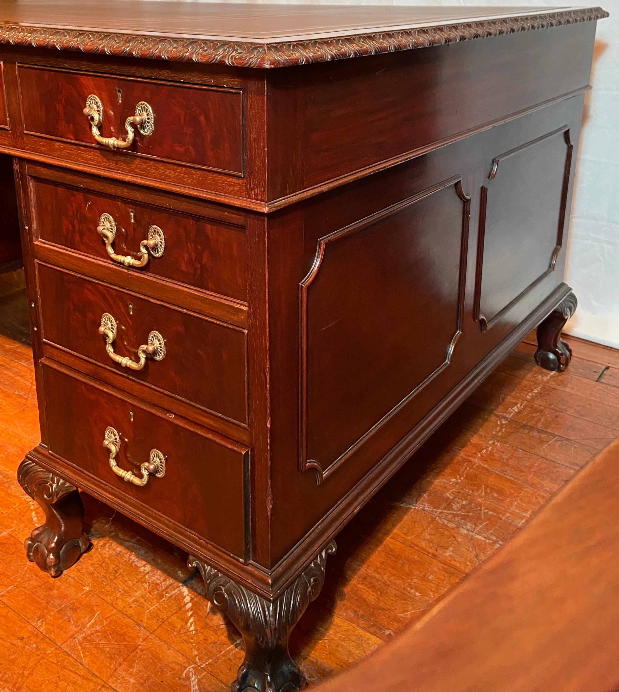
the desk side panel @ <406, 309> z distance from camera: 1.98 m
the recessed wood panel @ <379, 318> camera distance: 1.90 m
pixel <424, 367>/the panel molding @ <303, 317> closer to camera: The panel molding @ <303, 317>
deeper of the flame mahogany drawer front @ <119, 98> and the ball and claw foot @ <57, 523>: The ball and claw foot
